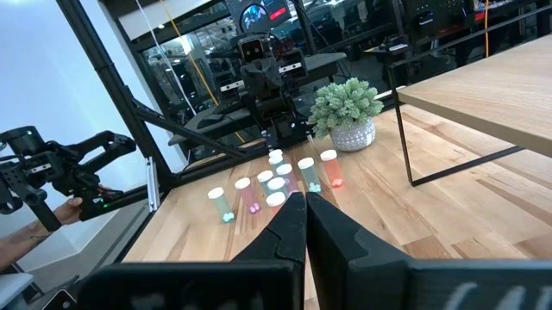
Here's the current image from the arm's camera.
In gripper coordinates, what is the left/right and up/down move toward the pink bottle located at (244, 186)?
left by 7.5 centimeters; down by 16.3 centimeters
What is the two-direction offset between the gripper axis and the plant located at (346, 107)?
right by 11.0 centimeters; down by 4.5 centimeters
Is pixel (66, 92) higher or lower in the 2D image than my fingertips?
higher
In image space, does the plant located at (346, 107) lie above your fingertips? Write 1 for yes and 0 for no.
1
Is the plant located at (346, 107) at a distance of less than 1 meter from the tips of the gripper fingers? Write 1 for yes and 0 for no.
1
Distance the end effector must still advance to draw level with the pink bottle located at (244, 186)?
around 33.4 centimeters
